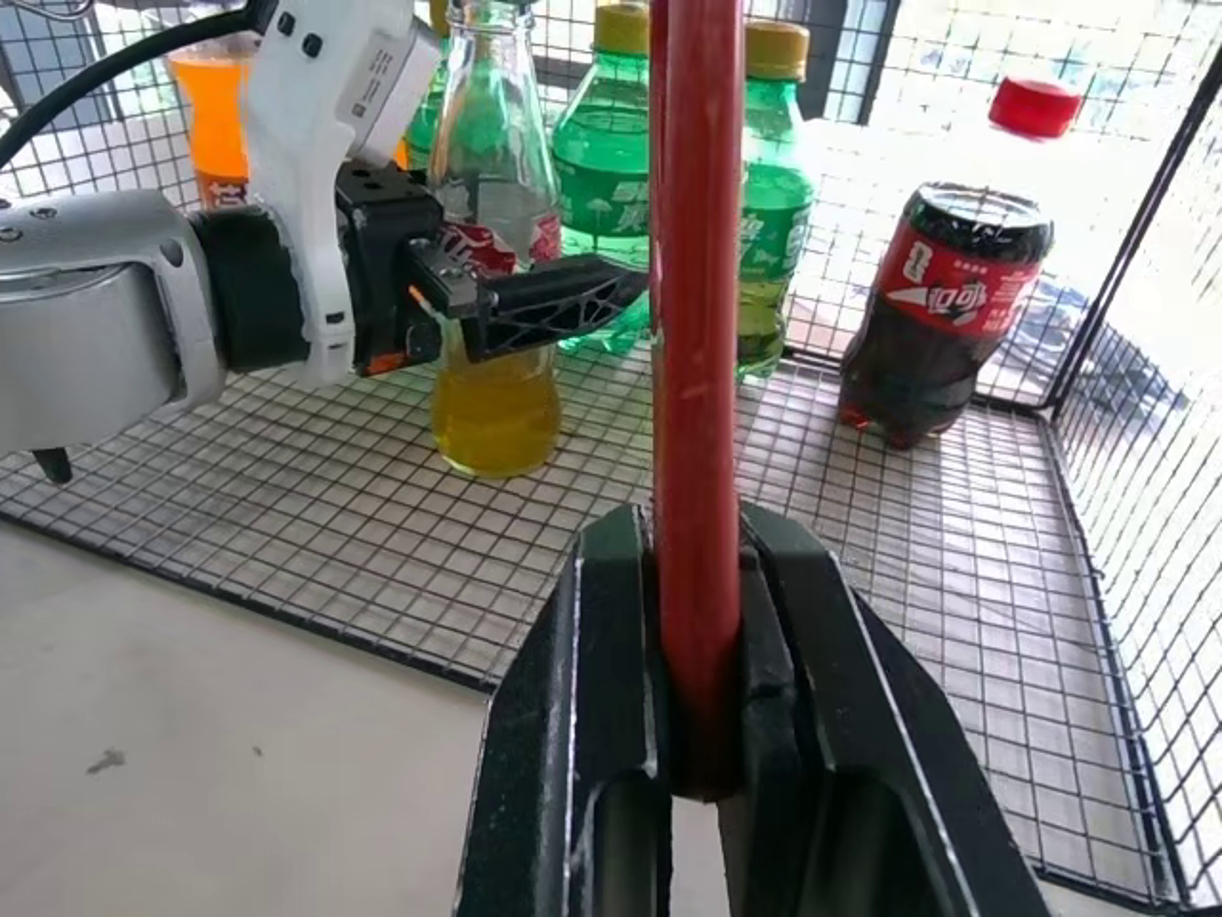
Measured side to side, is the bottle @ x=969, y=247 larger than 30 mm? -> yes
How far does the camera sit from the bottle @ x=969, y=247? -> 294 mm
